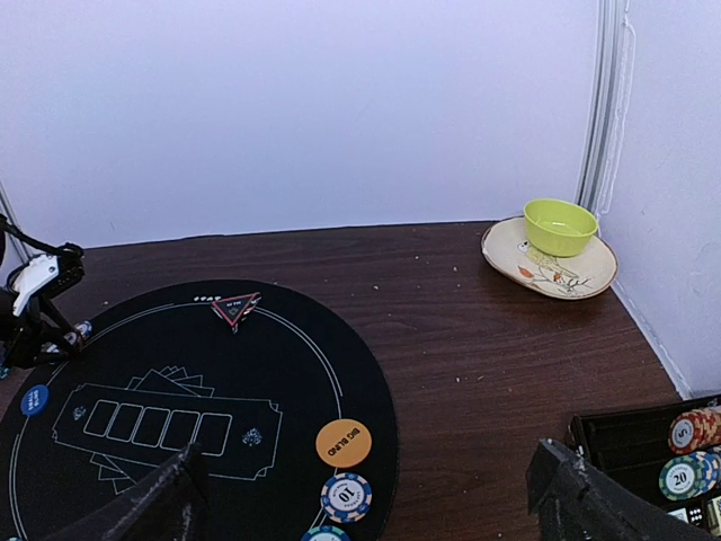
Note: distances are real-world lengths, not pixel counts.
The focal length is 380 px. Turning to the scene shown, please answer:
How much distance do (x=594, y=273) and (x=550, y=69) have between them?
0.312 m

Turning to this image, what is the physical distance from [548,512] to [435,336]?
1.101 ft

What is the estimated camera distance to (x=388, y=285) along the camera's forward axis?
19.38 inches

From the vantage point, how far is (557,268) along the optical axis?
48.0 cm

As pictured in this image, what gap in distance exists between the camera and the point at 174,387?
0.364 metres

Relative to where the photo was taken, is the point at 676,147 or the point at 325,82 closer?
the point at 676,147

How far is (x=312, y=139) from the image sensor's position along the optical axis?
55.2cm

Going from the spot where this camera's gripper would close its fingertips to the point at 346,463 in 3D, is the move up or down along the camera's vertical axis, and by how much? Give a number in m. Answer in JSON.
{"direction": "down", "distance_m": 0.109}

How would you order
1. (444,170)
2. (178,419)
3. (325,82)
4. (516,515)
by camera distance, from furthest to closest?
(444,170) → (325,82) → (178,419) → (516,515)

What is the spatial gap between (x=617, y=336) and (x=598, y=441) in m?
0.174

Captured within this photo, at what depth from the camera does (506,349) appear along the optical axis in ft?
1.278

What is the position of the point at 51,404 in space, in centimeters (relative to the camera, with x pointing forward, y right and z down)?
(33.2, -38.0, 16.4)

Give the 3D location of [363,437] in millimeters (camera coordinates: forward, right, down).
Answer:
(312, -2, 149)

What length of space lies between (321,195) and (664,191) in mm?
515

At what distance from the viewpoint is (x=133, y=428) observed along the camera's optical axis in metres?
0.318

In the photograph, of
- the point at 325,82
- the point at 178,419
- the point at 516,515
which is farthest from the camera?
the point at 325,82

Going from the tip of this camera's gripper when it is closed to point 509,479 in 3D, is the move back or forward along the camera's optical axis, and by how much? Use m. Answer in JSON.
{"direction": "forward", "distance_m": 0.178}

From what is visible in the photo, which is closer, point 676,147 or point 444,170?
point 676,147

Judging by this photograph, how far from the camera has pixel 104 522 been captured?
0.050m

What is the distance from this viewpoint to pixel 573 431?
27.4 cm

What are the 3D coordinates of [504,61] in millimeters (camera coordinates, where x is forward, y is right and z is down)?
(482, 203, -303)

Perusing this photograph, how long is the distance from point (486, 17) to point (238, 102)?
0.384 metres

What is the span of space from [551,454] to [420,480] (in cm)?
23.4

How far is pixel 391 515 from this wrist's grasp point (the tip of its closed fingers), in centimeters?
21.7

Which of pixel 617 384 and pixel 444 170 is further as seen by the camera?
pixel 444 170

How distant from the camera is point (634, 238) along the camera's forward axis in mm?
479

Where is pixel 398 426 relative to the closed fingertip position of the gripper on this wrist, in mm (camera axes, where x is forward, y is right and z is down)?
(232, 27, 88)
